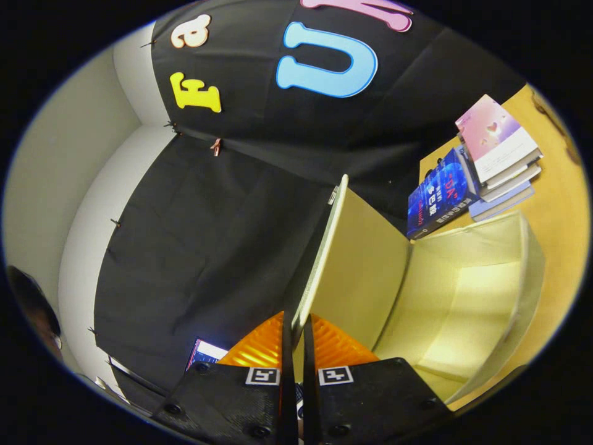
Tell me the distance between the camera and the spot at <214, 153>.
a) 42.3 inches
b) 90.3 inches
a
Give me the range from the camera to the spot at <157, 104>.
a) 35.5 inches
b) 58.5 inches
a
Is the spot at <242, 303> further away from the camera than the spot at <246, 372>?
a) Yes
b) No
a
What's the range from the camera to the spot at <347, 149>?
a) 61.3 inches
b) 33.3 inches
b
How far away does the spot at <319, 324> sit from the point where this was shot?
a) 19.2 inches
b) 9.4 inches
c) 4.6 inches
c
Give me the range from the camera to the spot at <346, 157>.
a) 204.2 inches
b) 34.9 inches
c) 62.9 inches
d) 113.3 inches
b
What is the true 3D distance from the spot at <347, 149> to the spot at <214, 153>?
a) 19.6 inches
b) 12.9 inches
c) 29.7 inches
c
